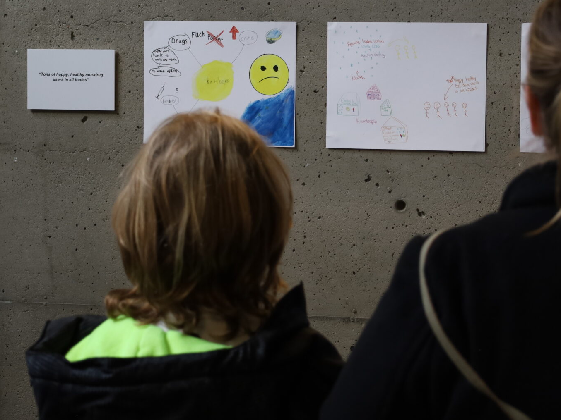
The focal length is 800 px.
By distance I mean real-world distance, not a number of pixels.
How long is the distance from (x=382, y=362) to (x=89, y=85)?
1.90m

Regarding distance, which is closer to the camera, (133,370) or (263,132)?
(133,370)

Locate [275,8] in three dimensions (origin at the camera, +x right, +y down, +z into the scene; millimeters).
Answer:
(-15, -626, 2478)

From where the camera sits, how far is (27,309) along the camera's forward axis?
275cm

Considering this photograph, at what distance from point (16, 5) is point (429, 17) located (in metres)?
1.34

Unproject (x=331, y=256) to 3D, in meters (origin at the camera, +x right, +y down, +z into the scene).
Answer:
(0.16, 0.14, 2.52)

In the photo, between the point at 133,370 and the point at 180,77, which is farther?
the point at 180,77

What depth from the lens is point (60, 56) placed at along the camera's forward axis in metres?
2.65

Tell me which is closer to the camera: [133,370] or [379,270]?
[133,370]

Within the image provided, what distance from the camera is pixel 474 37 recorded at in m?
2.34

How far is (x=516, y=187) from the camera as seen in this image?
3.27ft

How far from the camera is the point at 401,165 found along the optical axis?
2.43 m

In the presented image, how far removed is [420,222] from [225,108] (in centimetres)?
70

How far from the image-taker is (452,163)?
7.86 feet

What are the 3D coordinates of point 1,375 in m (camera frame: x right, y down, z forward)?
(-0.92, 0.54, 2.79)

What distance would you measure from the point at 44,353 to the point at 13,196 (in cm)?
163

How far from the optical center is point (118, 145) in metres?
2.63

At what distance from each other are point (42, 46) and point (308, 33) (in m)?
0.88

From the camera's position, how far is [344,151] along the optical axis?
247 centimetres

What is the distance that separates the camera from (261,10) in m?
2.49

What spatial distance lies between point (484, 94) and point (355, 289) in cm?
72
